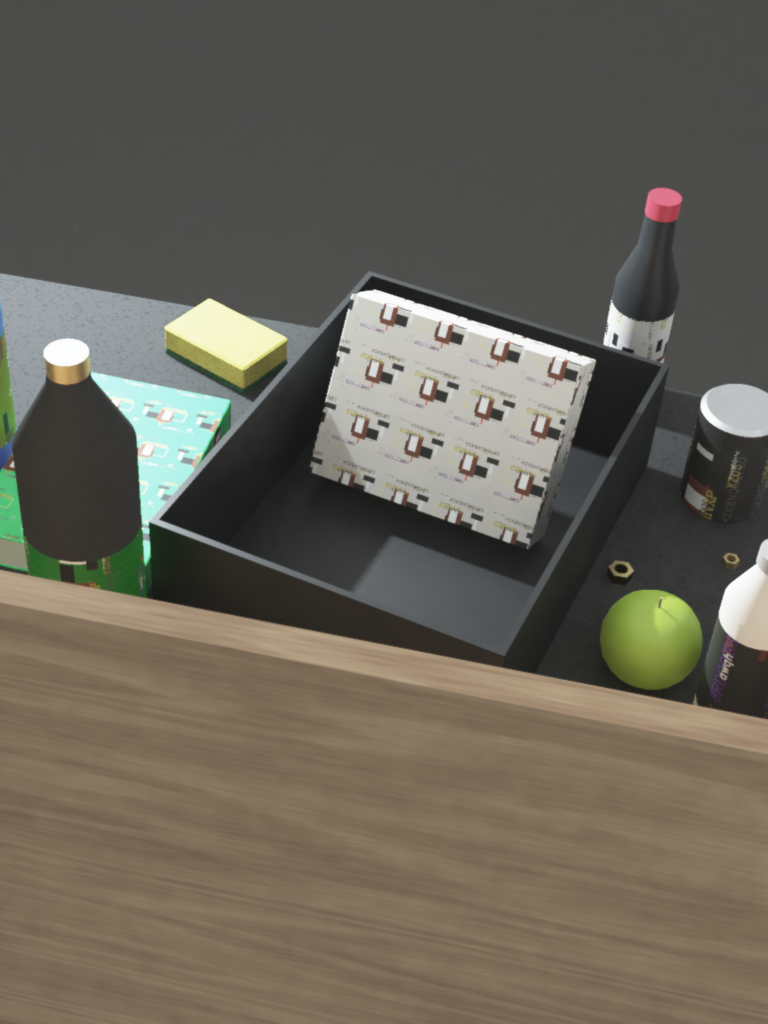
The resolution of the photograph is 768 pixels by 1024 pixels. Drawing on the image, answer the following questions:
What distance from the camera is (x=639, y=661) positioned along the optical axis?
49.52 inches

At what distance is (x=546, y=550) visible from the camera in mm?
1414

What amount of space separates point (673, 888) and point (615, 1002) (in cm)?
10.9

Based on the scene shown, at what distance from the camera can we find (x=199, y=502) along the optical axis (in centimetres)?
130.7

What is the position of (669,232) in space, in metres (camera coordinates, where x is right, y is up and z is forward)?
(0.259, 0.253, 1.443)

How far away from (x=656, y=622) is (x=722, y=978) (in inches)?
18.70

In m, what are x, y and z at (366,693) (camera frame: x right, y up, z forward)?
(-0.008, -0.082, 0.722)

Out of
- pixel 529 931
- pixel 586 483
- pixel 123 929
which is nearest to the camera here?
pixel 529 931

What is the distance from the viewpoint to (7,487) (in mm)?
1388

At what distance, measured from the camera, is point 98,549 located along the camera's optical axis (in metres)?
1.151

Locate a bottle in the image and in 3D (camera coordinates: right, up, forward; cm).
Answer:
(647, 284), at (24.3, 21.0, 146.7)

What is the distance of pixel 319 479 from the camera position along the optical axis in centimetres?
146.7

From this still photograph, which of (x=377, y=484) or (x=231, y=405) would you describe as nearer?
(x=377, y=484)

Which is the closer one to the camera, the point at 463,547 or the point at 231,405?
the point at 463,547

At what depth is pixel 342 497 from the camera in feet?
4.758

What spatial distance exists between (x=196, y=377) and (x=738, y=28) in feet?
10.069

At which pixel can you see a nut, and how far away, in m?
(622, 569), 1.400 m

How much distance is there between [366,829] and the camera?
31.05 inches

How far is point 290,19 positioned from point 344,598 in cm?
318.2
